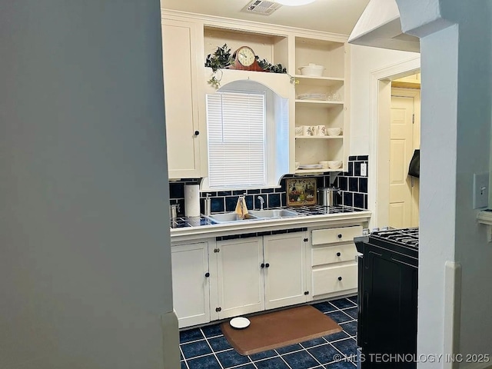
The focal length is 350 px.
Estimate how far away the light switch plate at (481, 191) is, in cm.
134.1
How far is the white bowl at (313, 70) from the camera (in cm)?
338.7
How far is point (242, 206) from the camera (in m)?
3.291
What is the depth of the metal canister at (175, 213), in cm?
306.3
